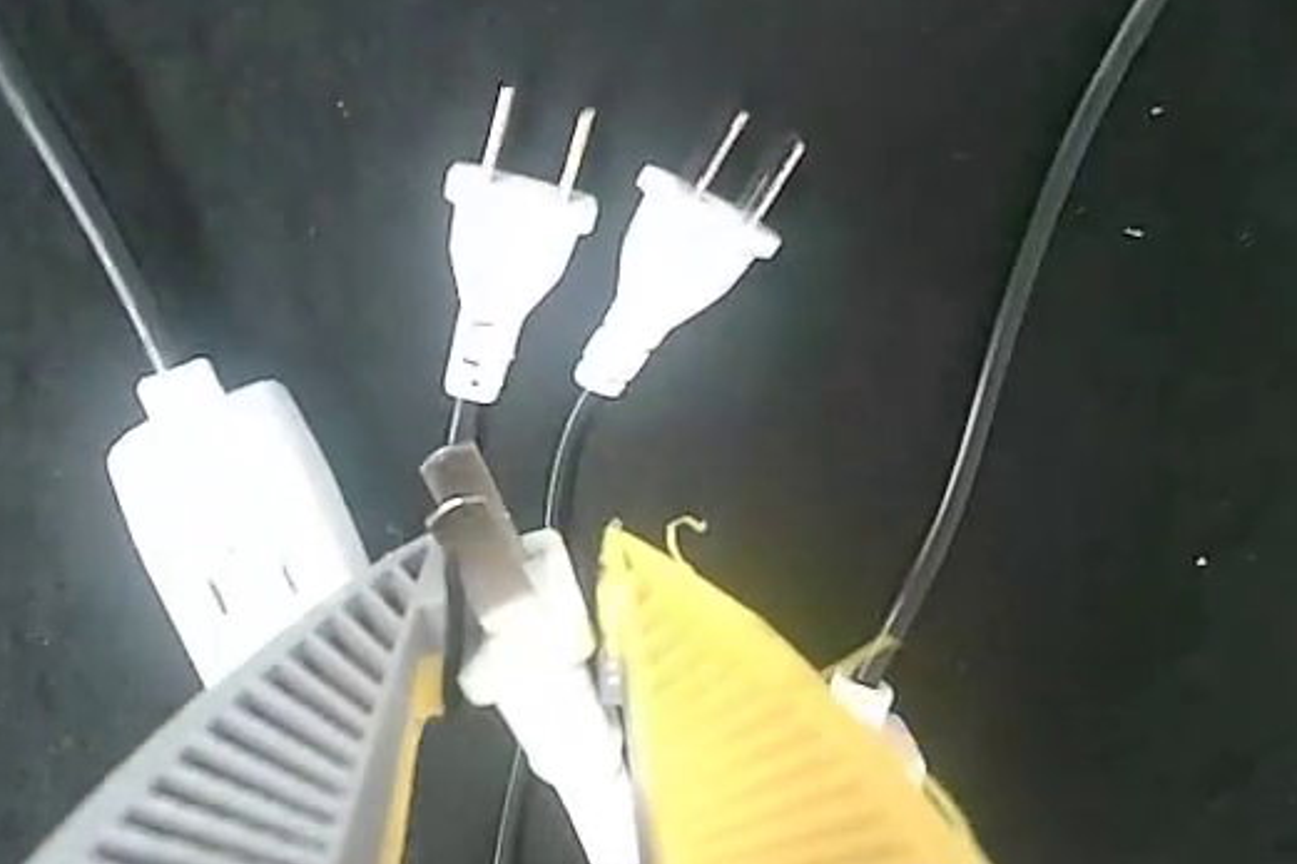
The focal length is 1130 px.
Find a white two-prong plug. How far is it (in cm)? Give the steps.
Location: (519, 227)
Endpoints: (449, 246), (573, 246)
Span in pixels = 573 − 449 = 124 px
Real span ≈ 2.0 cm
Distance from the camera = focal length × real span / span in pixels = 1130 × 2.0 / 124 = 18.2 cm
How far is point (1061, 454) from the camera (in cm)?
20.1
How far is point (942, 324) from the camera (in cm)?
19.4
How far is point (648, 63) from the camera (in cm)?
18.2
